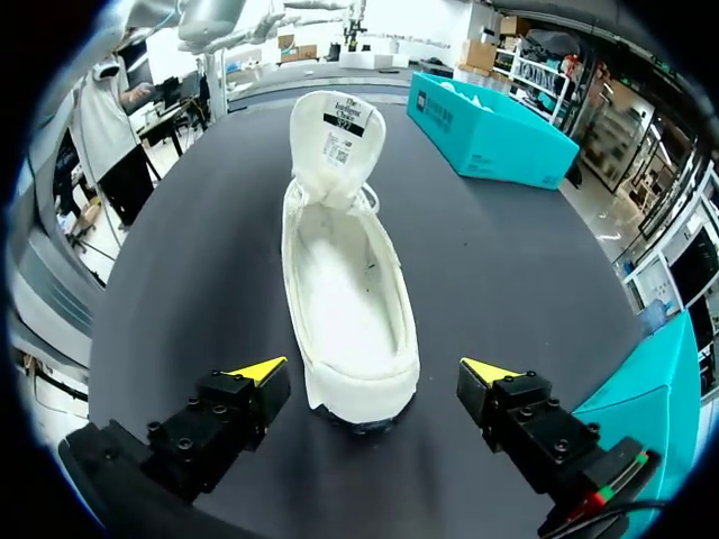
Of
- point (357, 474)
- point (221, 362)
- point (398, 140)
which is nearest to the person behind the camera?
point (357, 474)

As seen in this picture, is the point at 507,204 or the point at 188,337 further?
the point at 507,204

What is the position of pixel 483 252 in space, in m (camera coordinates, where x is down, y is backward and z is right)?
(-0.032, -0.286, 0.142)

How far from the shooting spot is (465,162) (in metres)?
0.360

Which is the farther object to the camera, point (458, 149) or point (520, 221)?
point (458, 149)

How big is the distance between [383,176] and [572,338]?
37.1 centimetres

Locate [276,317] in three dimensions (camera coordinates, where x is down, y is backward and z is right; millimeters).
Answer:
(40, -217, -97)

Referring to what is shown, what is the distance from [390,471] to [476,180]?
453 millimetres

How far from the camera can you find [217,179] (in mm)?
345

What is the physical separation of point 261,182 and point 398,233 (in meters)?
0.244

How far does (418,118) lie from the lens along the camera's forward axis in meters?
0.502

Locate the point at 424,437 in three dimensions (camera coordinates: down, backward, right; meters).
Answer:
(0.139, -0.167, 0.042)

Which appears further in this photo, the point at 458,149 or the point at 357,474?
the point at 458,149

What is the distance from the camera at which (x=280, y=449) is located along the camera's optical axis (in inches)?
5.90

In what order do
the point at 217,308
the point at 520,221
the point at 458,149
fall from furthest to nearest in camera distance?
the point at 458,149, the point at 520,221, the point at 217,308

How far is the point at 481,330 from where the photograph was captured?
0.226m

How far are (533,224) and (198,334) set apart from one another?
50.7cm

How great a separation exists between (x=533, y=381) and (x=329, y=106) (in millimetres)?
202

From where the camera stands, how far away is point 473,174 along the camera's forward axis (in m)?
0.382

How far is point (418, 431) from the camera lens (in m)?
0.169

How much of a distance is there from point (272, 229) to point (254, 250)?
0.125ft

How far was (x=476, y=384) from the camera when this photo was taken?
8.6 centimetres

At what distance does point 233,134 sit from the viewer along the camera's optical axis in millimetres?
470
